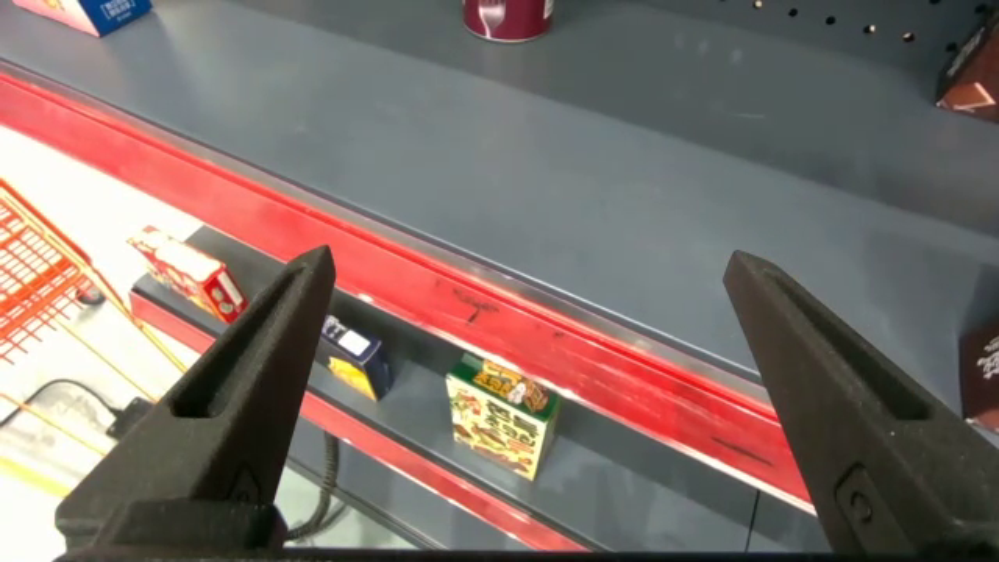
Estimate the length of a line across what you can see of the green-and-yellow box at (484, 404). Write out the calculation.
Real span ≈ 11.2 cm
Edge pixels: (447, 384), (549, 441)
Span in the image = √((549 − 447)² + (441 − 384)²) = 117 px
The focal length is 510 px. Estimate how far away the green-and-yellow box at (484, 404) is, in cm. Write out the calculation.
Depth = focal length × real span ÷ span in the image = 510 × 11.2 ÷ 117 = 48.8 cm
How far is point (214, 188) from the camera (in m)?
0.296
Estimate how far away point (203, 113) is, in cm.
31.7
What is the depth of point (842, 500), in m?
0.083
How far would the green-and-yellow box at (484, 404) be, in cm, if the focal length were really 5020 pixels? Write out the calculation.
Depth = focal length × real span ÷ span in the image = 5020 × 11.2 ÷ 117 = 480.5 cm
